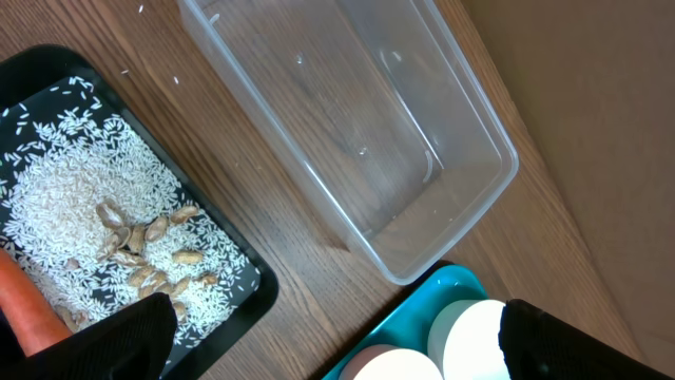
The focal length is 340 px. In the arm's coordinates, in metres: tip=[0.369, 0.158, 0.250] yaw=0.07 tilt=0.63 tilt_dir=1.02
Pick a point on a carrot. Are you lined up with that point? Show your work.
Carrot: at (40, 330)
Going straight down, the gripper lands at: (233, 236)
Gap right in the image ≈ -0.139 m
Gap up in the image ≈ -0.064 m
Image right, in the arm's axes = (cos(yaw), sin(yaw)) = (cos(0.07), sin(0.07)) = (0.998, 0.070)
Image up, in the arm's axes = (-sin(yaw), cos(yaw)) = (-0.070, 0.998)
Move = gap right * image right + gap up * image up = -0.139 * (0.998, 0.070) + (-0.064) * (-0.070, 0.998) = (-0.134, -0.074) m
Target = tip + move = (0.369, 0.158) + (-0.134, -0.074) = (0.235, 0.084) m
Length of the move = sqrt((-0.134)^2 + (-0.074)^2) = 0.153 m
Lined up (within 0.02 m)? 0.153 >= 0.02, so no
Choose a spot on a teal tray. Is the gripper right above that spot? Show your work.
Teal tray: at (450, 285)
Going straight down, the gripper lands at: (233, 236)
Gap right in the image ≈ 0.258 m
Gap up in the image ≈ -0.067 m
Image right, in the arm's axes = (cos(yaw), sin(yaw)) = (cos(0.07), sin(0.07)) = (0.998, 0.070)
Image up, in the arm's axes = (-sin(yaw), cos(yaw)) = (-0.070, 0.998)
Move = gap right * image right + gap up * image up = 0.258 * (0.998, 0.070) + (-0.067) * (-0.070, 0.998) = (0.262, -0.049) m
Target = tip + move = (0.369, 0.158) + (0.262, -0.049) = (0.631, 0.109) m
Length of the move = sqrt(0.262^2 + (-0.049)^2) = 0.267 m
Lined up (within 0.02 m)? 0.267 >= 0.02, so no
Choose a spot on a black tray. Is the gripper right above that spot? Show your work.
Black tray: at (45, 63)
Going straight down, the gripper lands at: (233, 236)
Gap right in the image ≈ -0.144 m
Gap up in the image ≈ 0.136 m
Image right, in the arm's axes = (cos(yaw), sin(yaw)) = (cos(0.07), sin(0.07)) = (0.998, 0.070)
Image up, in the arm's axes = (-sin(yaw), cos(yaw)) = (-0.070, 0.998)
Move = gap right * image right + gap up * image up = -0.144 * (0.998, 0.070) + 0.136 * (-0.070, 0.998) = (-0.153, 0.126) m
Target = tip + move = (0.369, 0.158) + (-0.153, 0.126) = (0.216, 0.284) m
Length of the move = sqrt((-0.153)^2 + 0.126^2) = 0.198 m
Lined up (within 0.02 m)? 0.198 >= 0.02, so no
